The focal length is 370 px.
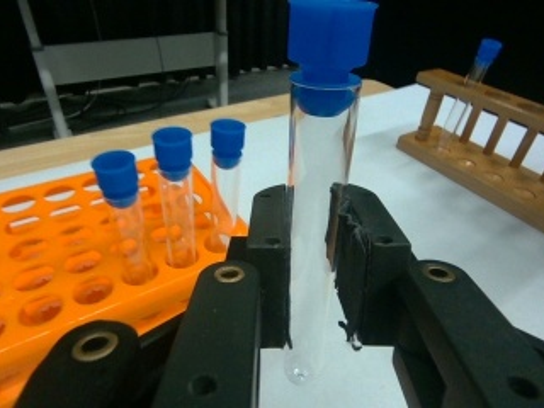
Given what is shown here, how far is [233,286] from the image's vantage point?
6.7 cm

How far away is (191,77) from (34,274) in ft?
7.184

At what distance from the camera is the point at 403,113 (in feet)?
1.638

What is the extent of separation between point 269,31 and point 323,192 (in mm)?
2484

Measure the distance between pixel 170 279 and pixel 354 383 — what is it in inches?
4.40

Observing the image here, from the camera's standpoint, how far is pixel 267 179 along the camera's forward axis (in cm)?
34.7

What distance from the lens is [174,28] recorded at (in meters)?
1.919

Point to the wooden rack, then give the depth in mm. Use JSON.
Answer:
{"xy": [541, 192], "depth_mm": 333}

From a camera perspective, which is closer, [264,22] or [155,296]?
[155,296]

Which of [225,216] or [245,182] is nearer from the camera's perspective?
[225,216]

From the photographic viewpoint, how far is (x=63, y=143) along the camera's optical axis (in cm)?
41.3

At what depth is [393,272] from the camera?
0.075m

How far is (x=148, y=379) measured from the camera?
6.3 centimetres

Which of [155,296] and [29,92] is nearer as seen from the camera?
[155,296]

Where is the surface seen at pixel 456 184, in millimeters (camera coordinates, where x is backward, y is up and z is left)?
(-363, 19, -184)

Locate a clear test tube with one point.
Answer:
(322, 145)

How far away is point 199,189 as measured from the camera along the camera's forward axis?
0.806ft

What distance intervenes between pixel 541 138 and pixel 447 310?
0.514 meters

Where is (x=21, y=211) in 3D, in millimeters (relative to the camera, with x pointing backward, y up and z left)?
(-217, -5, 148)
